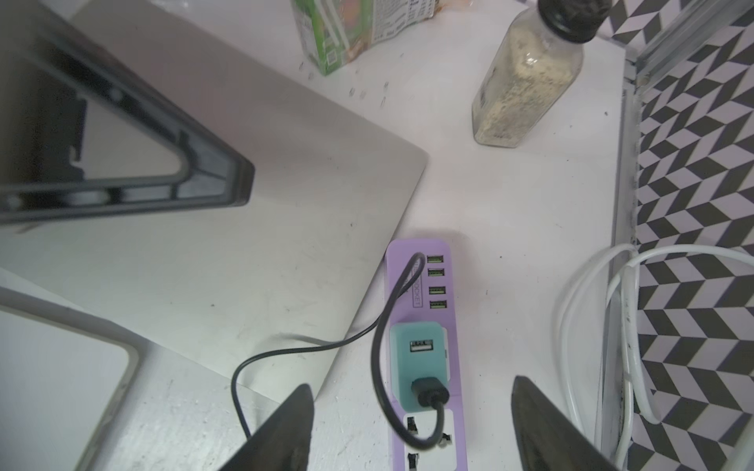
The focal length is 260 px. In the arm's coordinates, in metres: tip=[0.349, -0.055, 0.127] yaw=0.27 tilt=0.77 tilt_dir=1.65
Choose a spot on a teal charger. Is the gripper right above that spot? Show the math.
Teal charger: at (418, 360)
Spot straight below the gripper: (370, 359)
Error right in the image ≈ 0.024 m
Error up in the image ≈ 0.004 m
Image right, in the arm's axes = (cos(yaw), sin(yaw)) = (cos(0.27), sin(0.27)) = (0.964, 0.267)
Image up, in the arm's axes = (-sin(yaw), cos(yaw)) = (-0.267, 0.964)
Move = error right · image right + error up · image up = 0.024 · (0.964, 0.267) + 0.004 · (-0.267, 0.964) = (0.022, 0.010) m
Target = tip + move = (0.349, -0.055) + (0.022, 0.010) = (0.371, -0.045) m
Distance to move = √(0.022² + 0.010²) = 0.024 m
Lined up (within 0.02 m)? 0.024 ≥ 0.02, so no
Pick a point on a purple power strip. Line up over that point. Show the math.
Purple power strip: at (399, 314)
Spot straight below the gripper: (370, 359)
Error right in the image ≈ 0.017 m
Error up in the image ≈ 0.031 m
Image right, in the arm's axes = (cos(yaw), sin(yaw)) = (cos(0.27), sin(0.27)) = (0.964, 0.267)
Image up, in the arm's axes = (-sin(yaw), cos(yaw)) = (-0.267, 0.964)
Move = error right · image right + error up · image up = 0.017 · (0.964, 0.267) + 0.031 · (-0.267, 0.964) = (0.008, 0.034) m
Target = tip + move = (0.349, -0.055) + (0.008, 0.034) = (0.357, -0.021) m
Distance to move = √(0.008² + 0.034²) = 0.035 m
Lined up already (within 0.02 m)? 0.035 ≥ 0.02, so no
